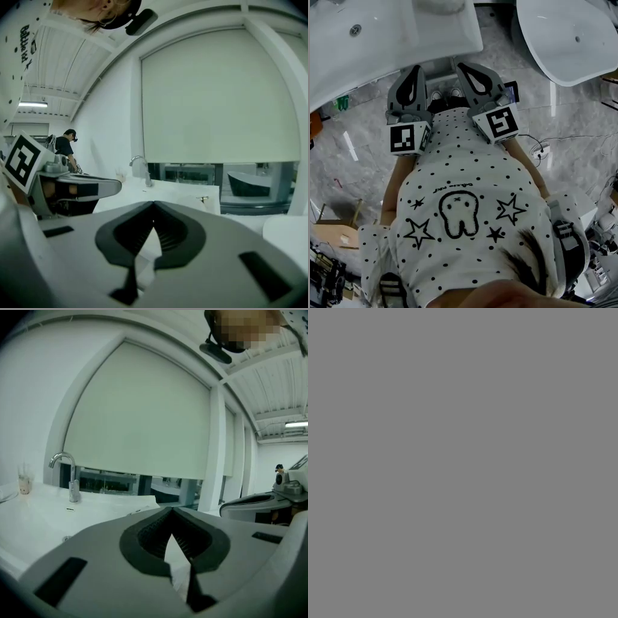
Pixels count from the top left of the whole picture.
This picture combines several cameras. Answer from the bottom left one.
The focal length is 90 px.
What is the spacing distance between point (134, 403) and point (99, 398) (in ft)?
1.01

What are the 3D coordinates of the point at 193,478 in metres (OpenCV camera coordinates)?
(0.474, 0.175, 1.025)

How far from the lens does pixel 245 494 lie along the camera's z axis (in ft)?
5.57

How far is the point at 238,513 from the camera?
0.271 ft

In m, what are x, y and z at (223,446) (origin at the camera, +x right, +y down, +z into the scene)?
(0.973, -0.258, 1.043)

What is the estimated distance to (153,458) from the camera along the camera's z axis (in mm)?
830

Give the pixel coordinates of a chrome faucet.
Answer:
[74, 491]

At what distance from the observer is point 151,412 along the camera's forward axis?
80.0 centimetres

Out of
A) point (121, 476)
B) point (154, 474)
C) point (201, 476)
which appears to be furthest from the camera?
point (121, 476)

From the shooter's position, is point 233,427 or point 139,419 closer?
point 139,419

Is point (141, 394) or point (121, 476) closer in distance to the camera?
point (141, 394)

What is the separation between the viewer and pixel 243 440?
1359 millimetres

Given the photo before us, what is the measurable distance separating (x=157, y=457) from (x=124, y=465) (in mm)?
306

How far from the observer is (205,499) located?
105.6 centimetres

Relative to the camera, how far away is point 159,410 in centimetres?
82.4

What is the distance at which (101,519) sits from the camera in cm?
36.3

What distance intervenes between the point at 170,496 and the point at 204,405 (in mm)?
1597

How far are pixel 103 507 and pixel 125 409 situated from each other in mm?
748
